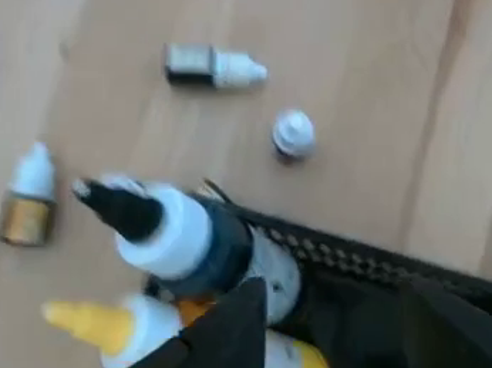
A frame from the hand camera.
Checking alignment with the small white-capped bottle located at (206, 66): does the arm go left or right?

left

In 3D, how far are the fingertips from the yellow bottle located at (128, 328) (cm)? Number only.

6.2

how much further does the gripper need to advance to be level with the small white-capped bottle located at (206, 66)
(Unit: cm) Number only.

12.7

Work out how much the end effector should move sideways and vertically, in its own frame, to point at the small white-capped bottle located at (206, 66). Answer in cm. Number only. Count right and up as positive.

(-4.8, 4.6)

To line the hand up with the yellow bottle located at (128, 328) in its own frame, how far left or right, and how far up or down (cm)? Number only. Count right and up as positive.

(-5.6, -2.2)

